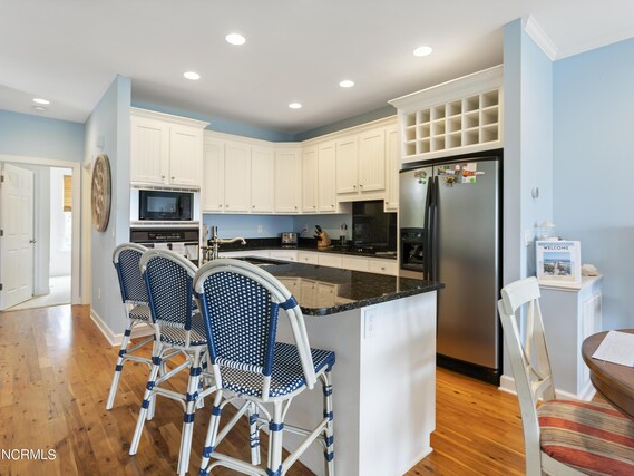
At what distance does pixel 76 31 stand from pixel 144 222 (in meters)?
1.76

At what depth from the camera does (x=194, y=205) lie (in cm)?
425

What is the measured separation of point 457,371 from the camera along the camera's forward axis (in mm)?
3068

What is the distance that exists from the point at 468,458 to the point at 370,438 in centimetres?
70

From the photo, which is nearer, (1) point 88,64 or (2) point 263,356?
(2) point 263,356

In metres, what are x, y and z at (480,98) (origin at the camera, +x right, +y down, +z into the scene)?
(1.36, -1.16, 3.02)

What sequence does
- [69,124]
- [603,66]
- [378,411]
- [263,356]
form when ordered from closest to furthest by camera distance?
1. [263,356]
2. [378,411]
3. [603,66]
4. [69,124]

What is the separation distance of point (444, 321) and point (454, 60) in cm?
230

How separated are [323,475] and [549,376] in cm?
113

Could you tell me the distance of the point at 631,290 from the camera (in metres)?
2.82

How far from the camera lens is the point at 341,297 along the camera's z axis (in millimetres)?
1558

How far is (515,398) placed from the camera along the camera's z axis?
2601 millimetres

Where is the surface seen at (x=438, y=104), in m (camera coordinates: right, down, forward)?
(1.11, -1.22, 3.31)

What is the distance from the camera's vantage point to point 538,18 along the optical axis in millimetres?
2545

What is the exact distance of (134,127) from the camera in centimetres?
382

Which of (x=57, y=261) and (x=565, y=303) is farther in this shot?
(x=57, y=261)

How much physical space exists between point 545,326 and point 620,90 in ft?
6.34

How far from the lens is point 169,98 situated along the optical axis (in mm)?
4245

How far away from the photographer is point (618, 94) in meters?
2.83

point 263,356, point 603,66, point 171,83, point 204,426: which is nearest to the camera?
point 263,356

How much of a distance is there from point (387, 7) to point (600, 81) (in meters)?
1.89

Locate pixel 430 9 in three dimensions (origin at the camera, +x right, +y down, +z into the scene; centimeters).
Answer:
(76, -154, 244)

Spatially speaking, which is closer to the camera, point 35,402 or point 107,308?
point 35,402
